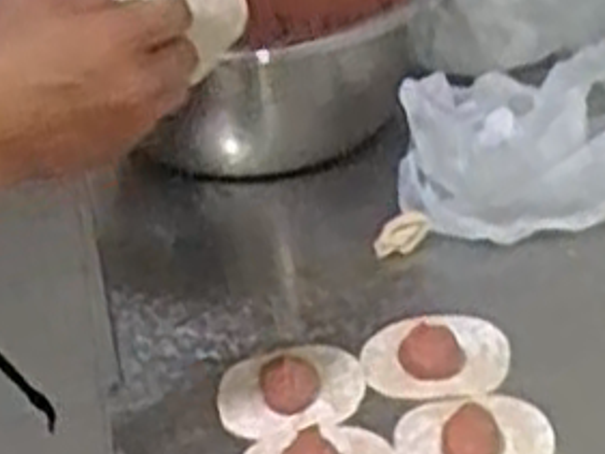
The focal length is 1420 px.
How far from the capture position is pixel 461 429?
747 millimetres

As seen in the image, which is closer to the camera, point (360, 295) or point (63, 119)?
point (63, 119)

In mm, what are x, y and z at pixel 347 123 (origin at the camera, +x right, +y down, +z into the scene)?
(32, -73, 1003)

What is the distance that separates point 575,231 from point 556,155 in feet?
0.169

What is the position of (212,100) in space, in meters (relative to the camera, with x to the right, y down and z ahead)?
(-0.059, -0.082, 0.917)

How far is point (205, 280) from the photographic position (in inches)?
41.70

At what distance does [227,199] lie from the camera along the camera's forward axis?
39.61 inches

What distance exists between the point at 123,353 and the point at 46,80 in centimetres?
25.9

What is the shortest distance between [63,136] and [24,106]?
2.5cm

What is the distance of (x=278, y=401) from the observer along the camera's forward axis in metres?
0.777

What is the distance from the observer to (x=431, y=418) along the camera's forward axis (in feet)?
2.492

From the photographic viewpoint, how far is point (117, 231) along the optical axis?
0.997m

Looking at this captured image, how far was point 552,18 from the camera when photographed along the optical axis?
1083 mm

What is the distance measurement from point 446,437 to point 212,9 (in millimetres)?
259

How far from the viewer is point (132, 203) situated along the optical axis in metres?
0.979

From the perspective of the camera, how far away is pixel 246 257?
1057mm

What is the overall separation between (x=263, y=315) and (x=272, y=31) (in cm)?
19.9

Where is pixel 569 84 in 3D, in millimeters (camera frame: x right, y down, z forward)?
(166, -88, 884)

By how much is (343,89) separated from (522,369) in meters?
0.267
